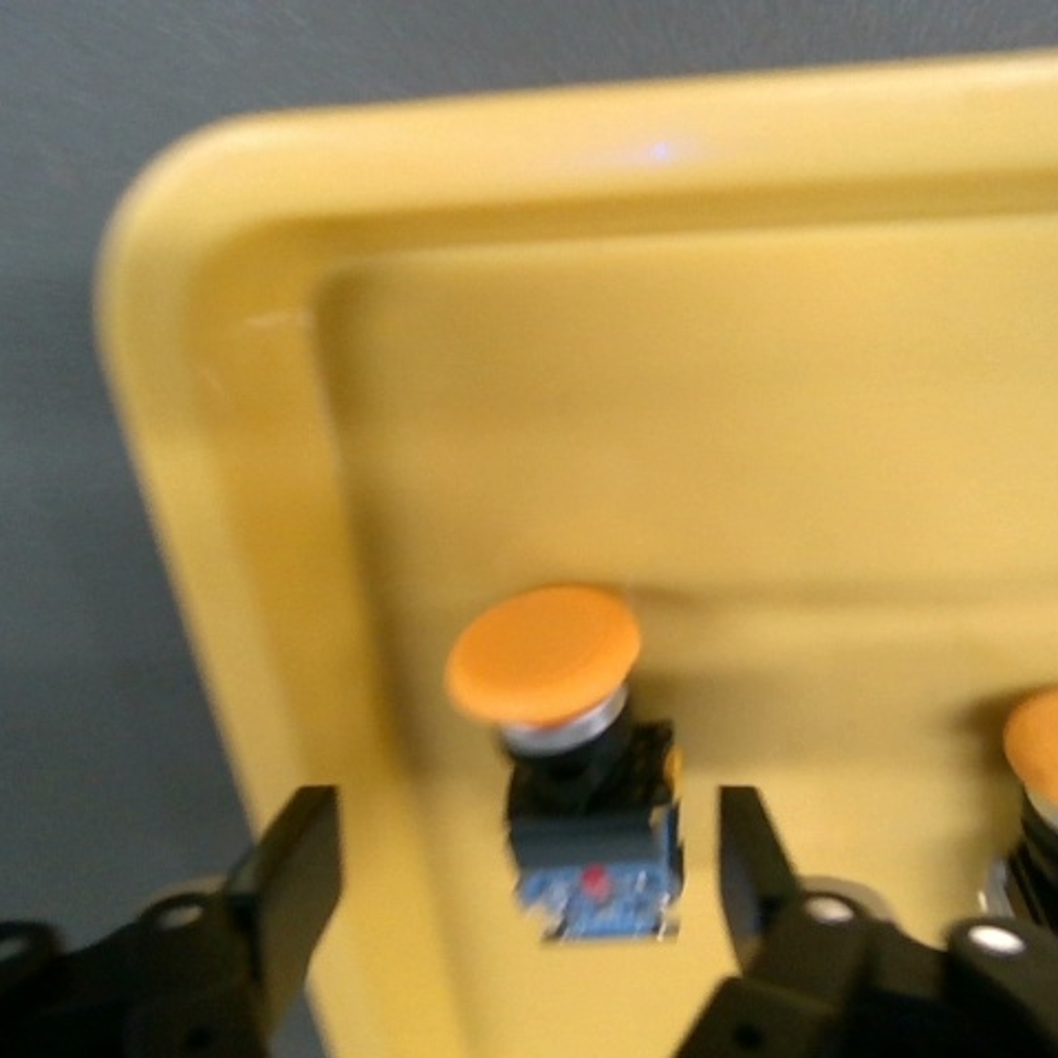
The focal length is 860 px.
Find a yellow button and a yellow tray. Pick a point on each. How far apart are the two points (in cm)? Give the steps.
Yellow button: at (547, 651), depth: about 17.1 cm
Yellow tray: at (865, 369), depth: about 16.3 cm
Offset in the image plane: about 8.2 cm
Depth offset = 17.1 - 16.3 = 0.8 cm
Total distance = sqrt(offset in the image plane^2 + depth offset^2) = sqrt(8.2^2 + 0.8^2) = 8.2 cm
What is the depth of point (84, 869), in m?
0.257
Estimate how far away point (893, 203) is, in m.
0.144
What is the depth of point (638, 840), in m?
0.174
